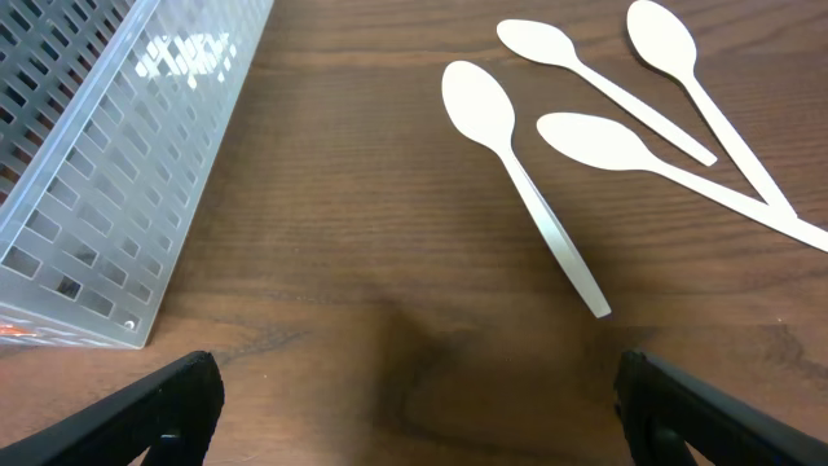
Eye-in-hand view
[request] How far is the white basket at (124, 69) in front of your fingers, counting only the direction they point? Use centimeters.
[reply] 11.6 centimeters
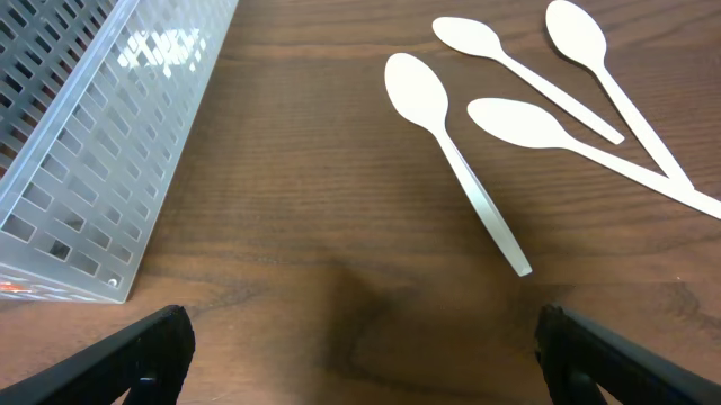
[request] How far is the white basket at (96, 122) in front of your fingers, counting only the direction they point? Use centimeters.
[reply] 9.8 centimeters
